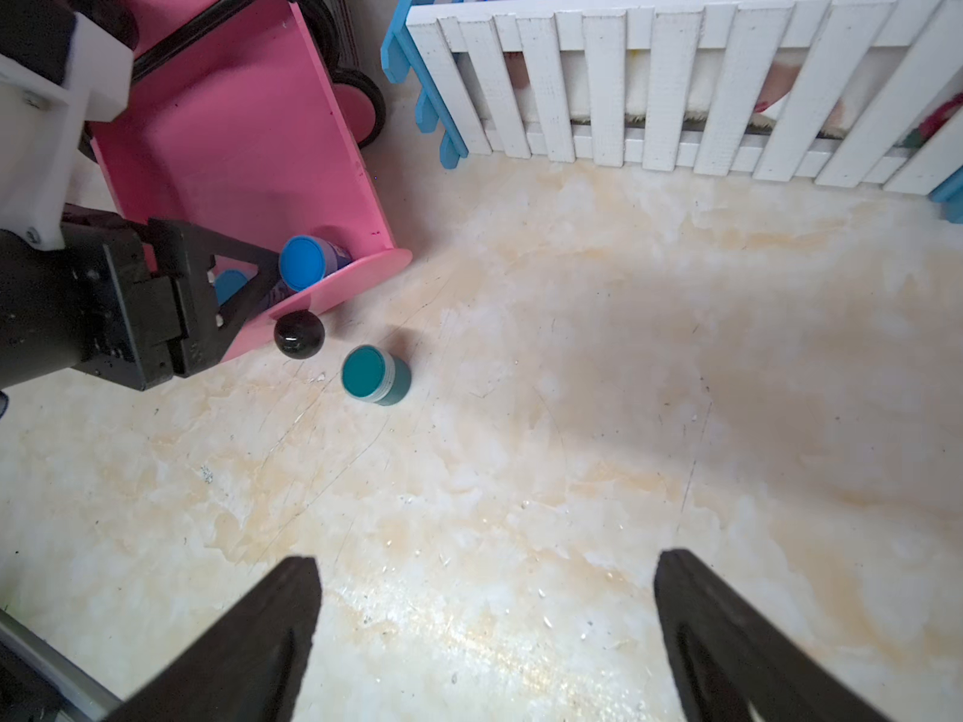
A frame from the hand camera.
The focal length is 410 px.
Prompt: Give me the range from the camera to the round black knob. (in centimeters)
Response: 26.0

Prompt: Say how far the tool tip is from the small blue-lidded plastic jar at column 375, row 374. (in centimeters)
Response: 17.5

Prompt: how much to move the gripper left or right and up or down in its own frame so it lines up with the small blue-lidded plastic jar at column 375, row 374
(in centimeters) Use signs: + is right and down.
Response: [-6.8, 3.5]

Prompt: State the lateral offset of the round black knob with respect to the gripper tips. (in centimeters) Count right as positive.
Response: -11.9

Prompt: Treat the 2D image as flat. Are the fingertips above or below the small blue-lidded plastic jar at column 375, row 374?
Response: below

